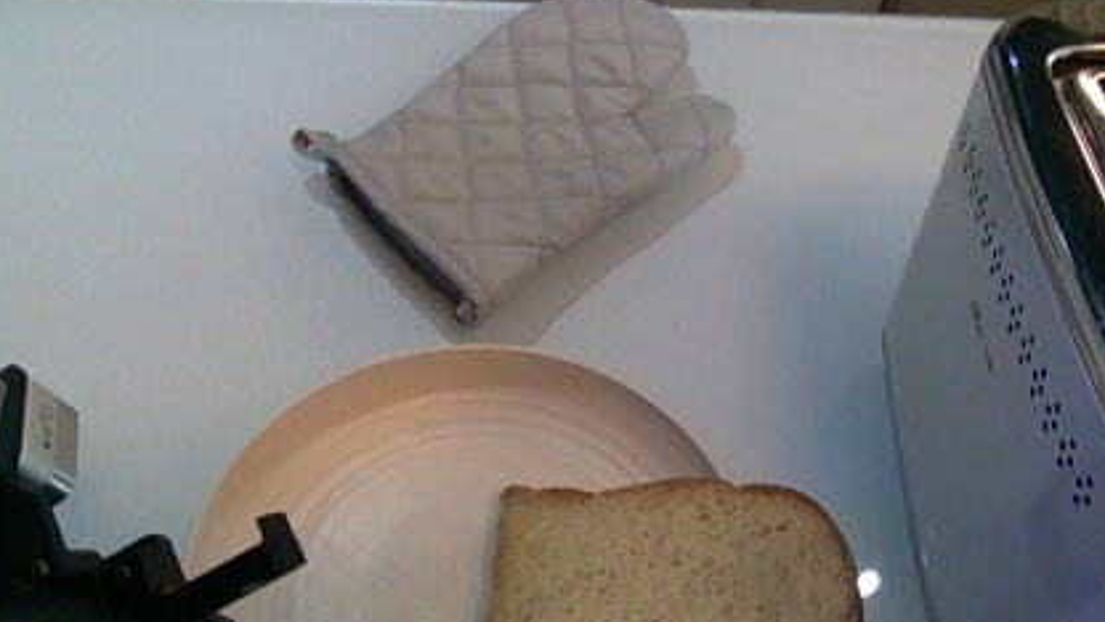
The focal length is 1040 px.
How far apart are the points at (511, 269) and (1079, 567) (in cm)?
30.3
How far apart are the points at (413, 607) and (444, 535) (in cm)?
3.8
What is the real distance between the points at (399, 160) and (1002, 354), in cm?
33.3
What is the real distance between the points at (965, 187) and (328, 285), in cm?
33.0
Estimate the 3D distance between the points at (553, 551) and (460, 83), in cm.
32.3
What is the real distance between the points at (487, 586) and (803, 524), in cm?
12.9
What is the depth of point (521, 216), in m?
0.551
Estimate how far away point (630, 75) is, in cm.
64.1
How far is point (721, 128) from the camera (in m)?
0.614
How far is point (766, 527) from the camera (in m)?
0.403
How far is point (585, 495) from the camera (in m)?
0.434
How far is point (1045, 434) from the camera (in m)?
0.315
